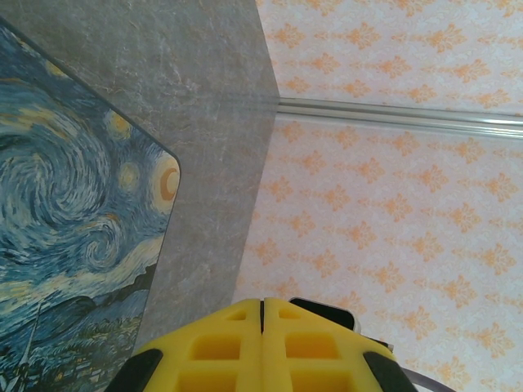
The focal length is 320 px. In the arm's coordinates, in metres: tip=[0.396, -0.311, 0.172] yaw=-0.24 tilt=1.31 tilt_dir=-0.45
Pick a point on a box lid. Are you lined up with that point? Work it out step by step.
Box lid: pixel (66, 229)
Going straight down, the gripper lands at: (38, 260)
Gap right in the picture ≈ 0.014 m
Gap up in the picture ≈ 0.001 m
Picture right, in the arm's axes = (cos(yaw), sin(yaw)) = (cos(-0.24), sin(-0.24)) = (0.971, -0.238)
Picture up, in the arm's axes = (-sin(yaw), cos(yaw)) = (0.238, 0.971)
Move = gap right * picture right + gap up * picture up = 0.014 * (0.971, -0.238) + 0.001 * (0.238, 0.971) = (0.014, -0.002) m
Goal = tip + move = (0.396, -0.311) + (0.014, -0.002) = (0.410, -0.313) m
Length of the move = sqrt(0.014^2 + (-0.002)^2) = 0.014 m
Lined up (within 0.02 m)? 0.014 < 0.02, so yes
